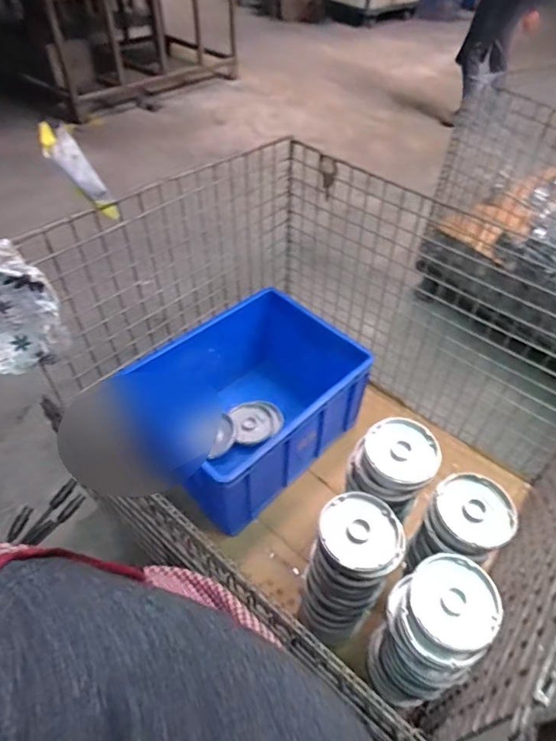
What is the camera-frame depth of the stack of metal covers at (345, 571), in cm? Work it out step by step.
Edge pixels: (385, 502), (308, 630)
True span across the view ≈ 30.0 cm
Apparent span = √((385 − 308)² + (630 − 502)²) = 149 px
Focal length ≈ 470 px
Depth = focal length × true span ÷ apparent span = 470 × 30.0 ÷ 149 = 94.6 cm
